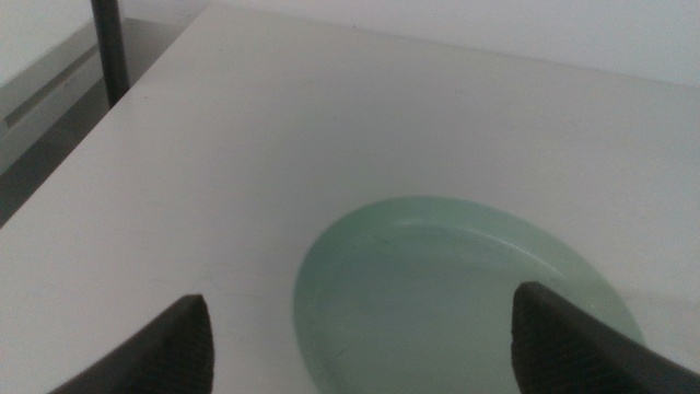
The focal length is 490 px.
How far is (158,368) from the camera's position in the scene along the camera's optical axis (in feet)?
0.29

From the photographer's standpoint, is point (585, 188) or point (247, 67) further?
point (247, 67)

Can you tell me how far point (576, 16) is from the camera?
1.837 ft

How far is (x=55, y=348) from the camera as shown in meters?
0.23

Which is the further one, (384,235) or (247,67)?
(247,67)

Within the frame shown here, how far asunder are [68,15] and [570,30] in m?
0.55

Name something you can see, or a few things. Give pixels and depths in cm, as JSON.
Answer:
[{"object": "mint green bowl", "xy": [459, 296], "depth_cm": 28.6}, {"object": "dark upright post", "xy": [106, 44], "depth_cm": 36.4}]

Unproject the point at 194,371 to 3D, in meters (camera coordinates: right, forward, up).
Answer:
(-0.034, 0.105, -0.036)

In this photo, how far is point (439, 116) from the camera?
455 millimetres

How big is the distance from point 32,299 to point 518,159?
1.154ft

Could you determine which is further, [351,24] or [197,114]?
[351,24]

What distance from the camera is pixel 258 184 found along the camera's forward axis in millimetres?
343

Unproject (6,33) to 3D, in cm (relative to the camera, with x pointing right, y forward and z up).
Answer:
(-32.6, 46.0, 15.5)

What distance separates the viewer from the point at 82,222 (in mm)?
294

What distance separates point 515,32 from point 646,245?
325mm

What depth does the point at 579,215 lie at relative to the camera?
1.196 feet

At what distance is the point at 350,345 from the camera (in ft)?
0.82

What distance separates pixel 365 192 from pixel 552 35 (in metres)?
0.36
